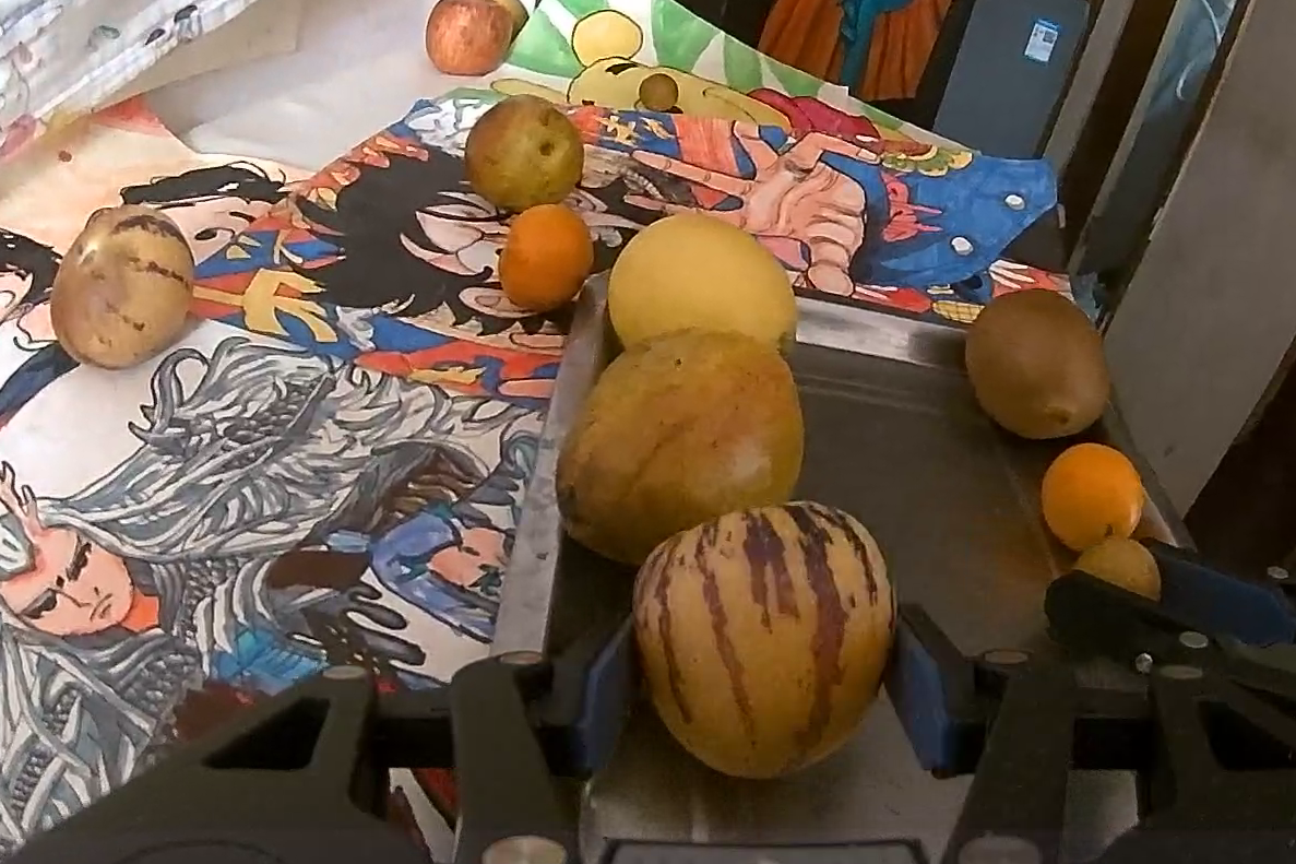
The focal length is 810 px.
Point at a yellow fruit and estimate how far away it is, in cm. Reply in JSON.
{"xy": [764, 616], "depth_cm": 12.0}
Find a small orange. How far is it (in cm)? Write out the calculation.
Position in the image: (546, 257)
Edges: (531, 311), (563, 205)
Apparent size = √((563 − 531)² + (311 − 205)²) = 111 px
Physical size ≈ 3.9 cm
Depth = focal length × physical size ÷ apparent size = 810 × 3.9 ÷ 111 = 28.5 cm
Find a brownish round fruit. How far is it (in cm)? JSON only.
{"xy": [1037, 370], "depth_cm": 26.8}
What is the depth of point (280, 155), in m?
0.334
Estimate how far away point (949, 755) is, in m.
0.096
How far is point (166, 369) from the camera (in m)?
0.190
